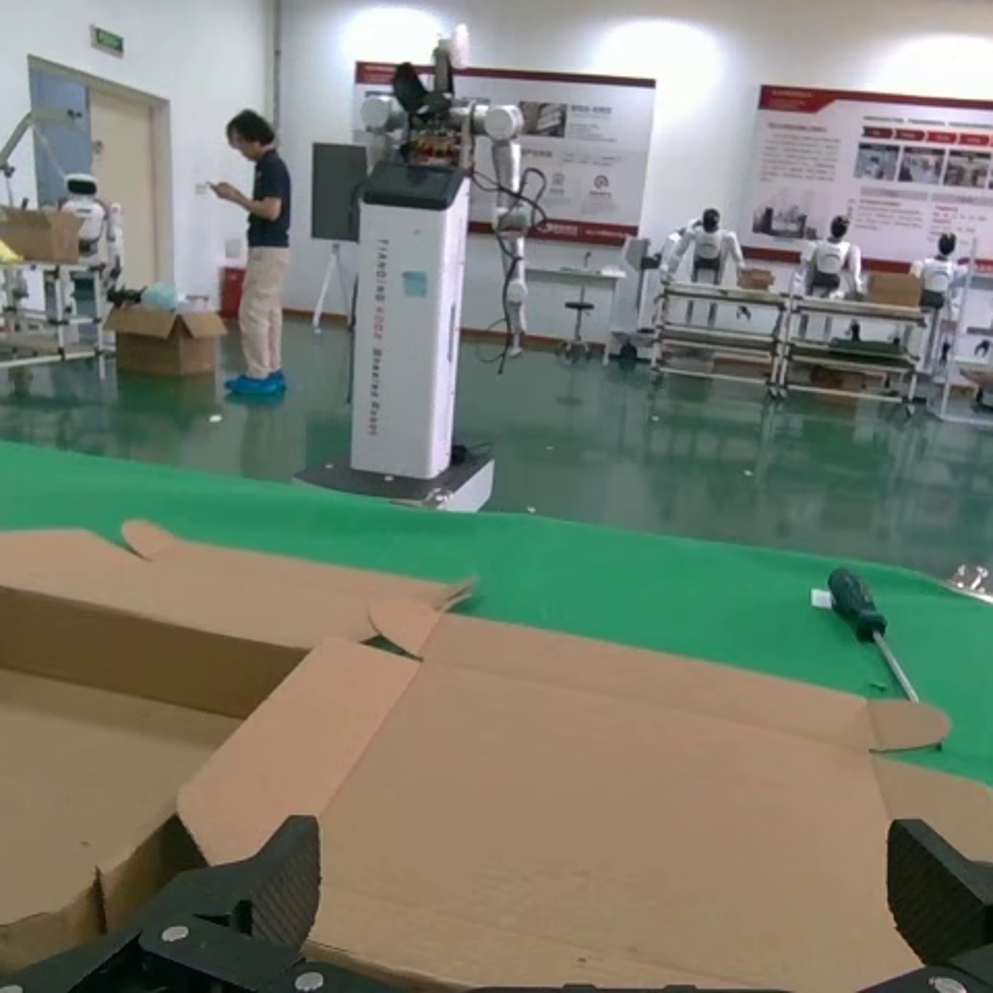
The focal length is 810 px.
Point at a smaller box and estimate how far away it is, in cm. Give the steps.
Location: (890, 288)
Edges: (870, 286), (921, 292)
Size in pixels = sqrt((921 - 870)^2 + (292 - 286)^2) = 51 px
Real size: about 36.3 cm
Depth = focal length * real size / size in pixels = 810 * 36.3 / 51 = 576.5 cm
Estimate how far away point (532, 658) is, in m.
0.44
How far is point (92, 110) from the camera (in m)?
5.60
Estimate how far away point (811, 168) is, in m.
6.20
